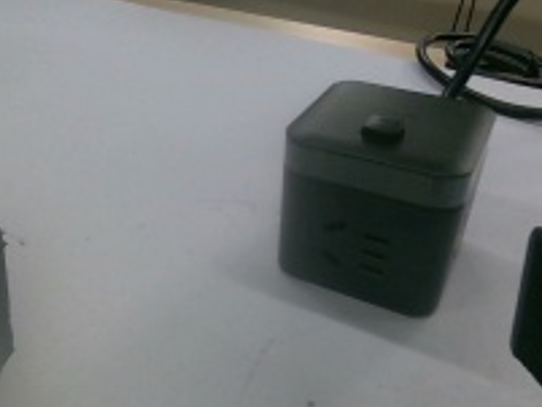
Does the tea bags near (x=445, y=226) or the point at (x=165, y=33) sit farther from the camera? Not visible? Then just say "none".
none
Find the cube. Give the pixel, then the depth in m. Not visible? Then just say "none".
(x=384, y=198), 0.19 m
